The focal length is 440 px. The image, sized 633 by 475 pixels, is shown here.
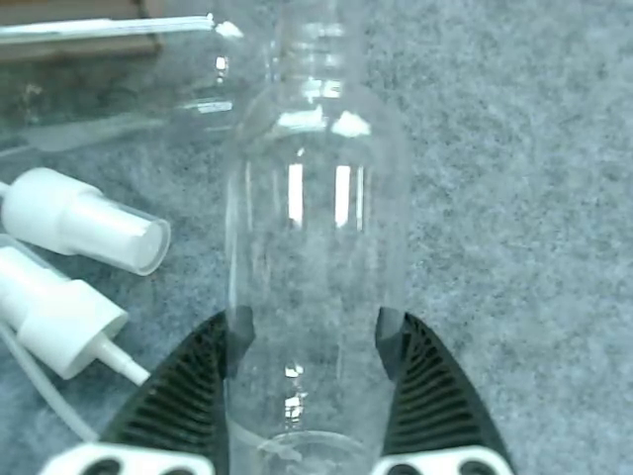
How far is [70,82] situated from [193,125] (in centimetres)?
4.5

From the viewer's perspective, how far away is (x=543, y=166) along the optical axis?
15.8 centimetres

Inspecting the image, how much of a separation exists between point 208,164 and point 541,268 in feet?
0.381

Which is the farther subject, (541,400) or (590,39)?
(590,39)

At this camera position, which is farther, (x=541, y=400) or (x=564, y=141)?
(x=564, y=141)

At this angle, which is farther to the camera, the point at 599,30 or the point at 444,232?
the point at 599,30

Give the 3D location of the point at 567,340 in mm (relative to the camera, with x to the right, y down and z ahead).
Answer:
(77, 33, 144)

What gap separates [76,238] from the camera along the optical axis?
0.414ft

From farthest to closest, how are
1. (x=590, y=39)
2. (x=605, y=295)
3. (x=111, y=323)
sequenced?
(x=590, y=39)
(x=605, y=295)
(x=111, y=323)

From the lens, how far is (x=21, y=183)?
0.415ft

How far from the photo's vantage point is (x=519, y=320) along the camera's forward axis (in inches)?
5.66

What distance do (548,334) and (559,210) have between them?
0.141ft

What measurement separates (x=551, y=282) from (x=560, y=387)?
0.108 feet

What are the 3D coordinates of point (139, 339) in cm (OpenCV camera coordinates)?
(-5.6, 3.1, 13.5)

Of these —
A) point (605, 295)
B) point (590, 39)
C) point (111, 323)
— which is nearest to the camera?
point (111, 323)

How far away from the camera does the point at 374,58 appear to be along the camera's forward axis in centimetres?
16.4

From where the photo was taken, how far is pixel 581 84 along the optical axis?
167 millimetres

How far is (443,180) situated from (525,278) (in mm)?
42

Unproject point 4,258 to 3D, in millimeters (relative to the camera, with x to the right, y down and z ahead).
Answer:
(-92, 6, 127)

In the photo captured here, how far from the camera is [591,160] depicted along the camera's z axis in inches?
6.29

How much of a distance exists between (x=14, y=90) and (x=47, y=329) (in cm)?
8.7

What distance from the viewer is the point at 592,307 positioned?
147 mm

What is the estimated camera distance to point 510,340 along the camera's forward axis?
0.142 meters
